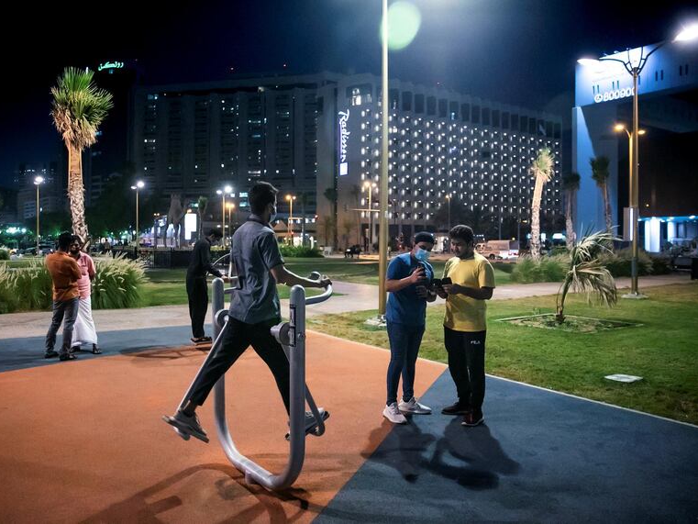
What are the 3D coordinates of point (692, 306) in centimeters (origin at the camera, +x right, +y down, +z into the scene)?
(908, 116, 1590)

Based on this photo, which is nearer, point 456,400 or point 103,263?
point 456,400

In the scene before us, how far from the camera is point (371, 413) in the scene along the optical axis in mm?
5948

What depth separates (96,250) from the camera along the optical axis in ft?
219

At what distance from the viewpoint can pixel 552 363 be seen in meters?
8.45

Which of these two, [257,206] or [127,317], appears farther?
[127,317]

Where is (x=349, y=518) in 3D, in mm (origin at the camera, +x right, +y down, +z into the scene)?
(5, 1570, 3668)

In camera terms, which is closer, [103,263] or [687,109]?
[103,263]

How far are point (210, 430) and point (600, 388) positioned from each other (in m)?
4.50

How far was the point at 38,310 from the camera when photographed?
14.3 m

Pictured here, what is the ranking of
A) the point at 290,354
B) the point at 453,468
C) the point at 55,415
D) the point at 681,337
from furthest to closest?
the point at 681,337
the point at 55,415
the point at 453,468
the point at 290,354

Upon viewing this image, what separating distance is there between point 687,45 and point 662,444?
5100cm

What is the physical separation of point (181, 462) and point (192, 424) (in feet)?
1.24

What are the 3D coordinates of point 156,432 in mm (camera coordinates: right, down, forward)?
(-1705, 1510, 5273)

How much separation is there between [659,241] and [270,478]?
63691mm

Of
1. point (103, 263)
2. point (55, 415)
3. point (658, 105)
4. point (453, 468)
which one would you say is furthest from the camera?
point (658, 105)

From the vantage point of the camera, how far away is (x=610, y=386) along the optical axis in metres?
7.09

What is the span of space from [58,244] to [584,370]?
747 cm

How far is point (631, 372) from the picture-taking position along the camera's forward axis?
311 inches

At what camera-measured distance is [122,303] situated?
15.2m

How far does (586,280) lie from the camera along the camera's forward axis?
11.7 meters

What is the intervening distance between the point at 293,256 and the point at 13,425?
5185cm

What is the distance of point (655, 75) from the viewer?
158ft
